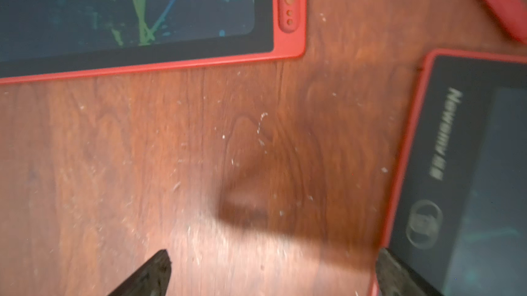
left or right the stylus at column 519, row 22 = right
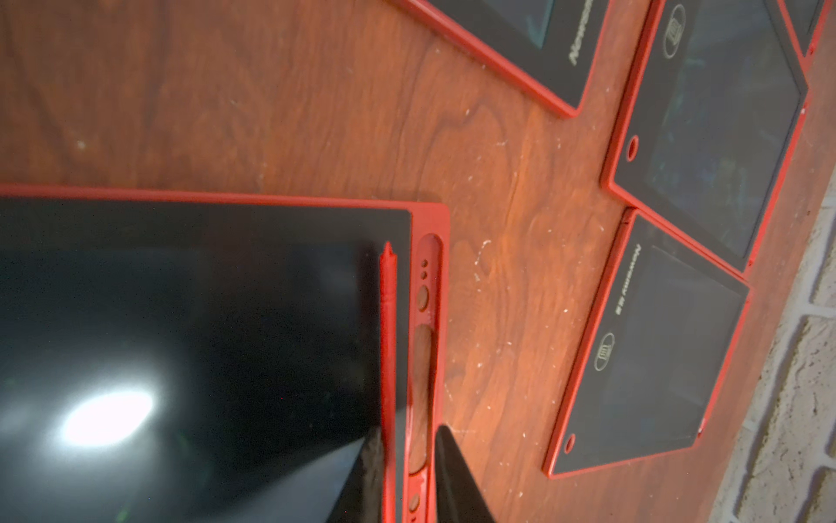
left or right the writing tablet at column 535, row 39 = right
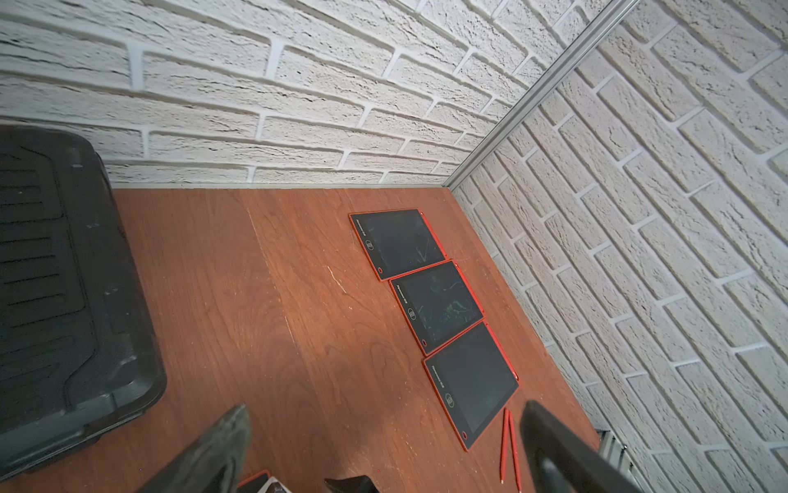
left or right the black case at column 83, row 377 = left
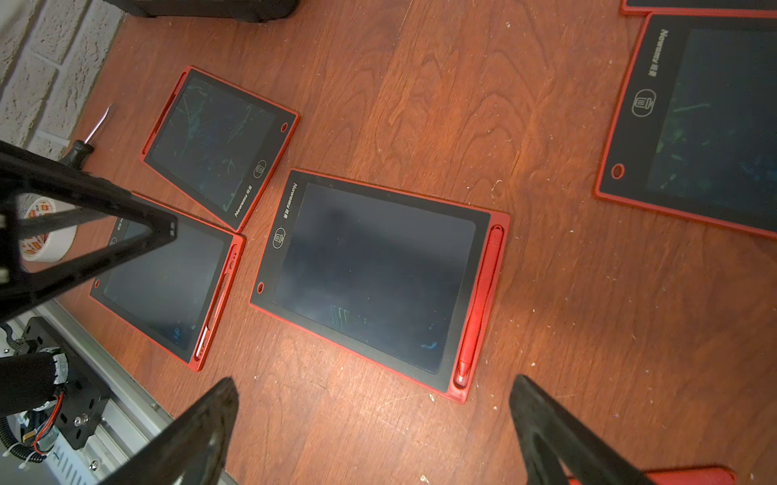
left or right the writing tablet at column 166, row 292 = left
